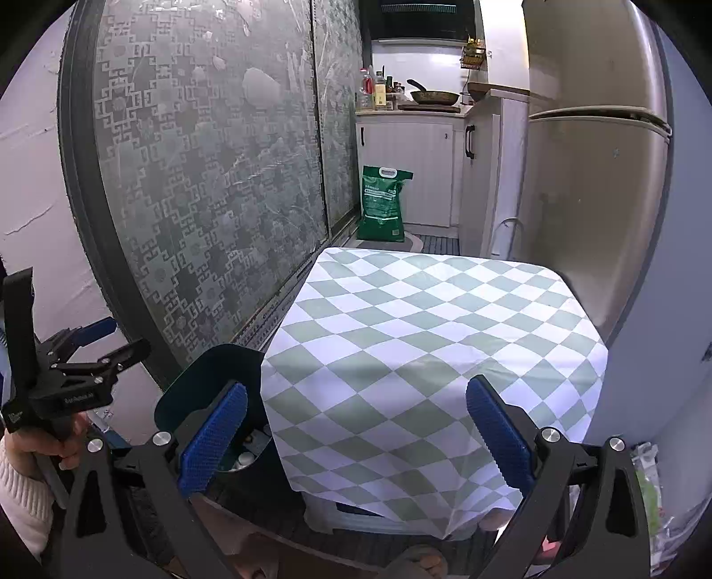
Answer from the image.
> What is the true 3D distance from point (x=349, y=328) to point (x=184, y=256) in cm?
~45.4 centimeters
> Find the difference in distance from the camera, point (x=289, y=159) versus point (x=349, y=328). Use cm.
~57.4 centimeters
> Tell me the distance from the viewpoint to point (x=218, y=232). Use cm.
~58.1 centimeters
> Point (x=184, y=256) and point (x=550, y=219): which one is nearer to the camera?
Point (x=550, y=219)
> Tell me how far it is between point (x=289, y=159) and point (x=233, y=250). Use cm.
~39.0 centimeters
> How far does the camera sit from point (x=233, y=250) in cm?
~64.5 centimeters
